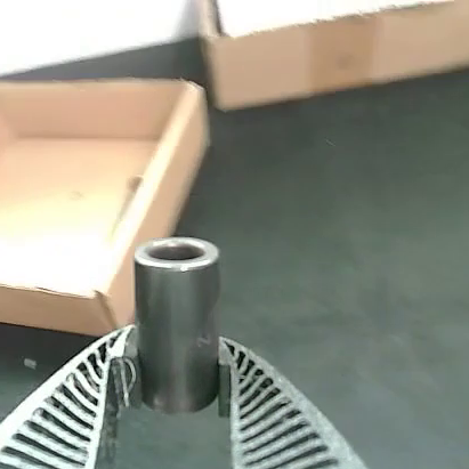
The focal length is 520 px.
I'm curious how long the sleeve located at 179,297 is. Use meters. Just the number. 0.041
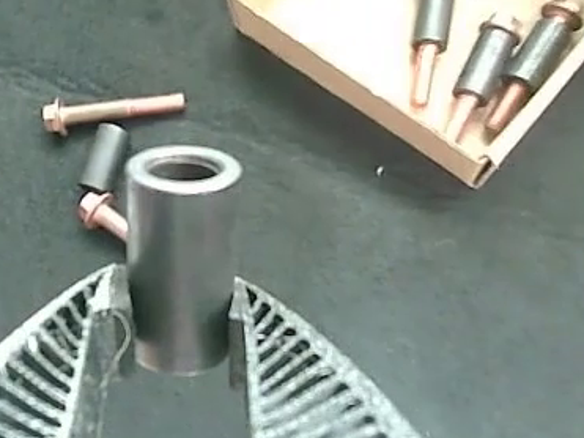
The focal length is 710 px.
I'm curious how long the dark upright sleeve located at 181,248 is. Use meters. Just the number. 0.041
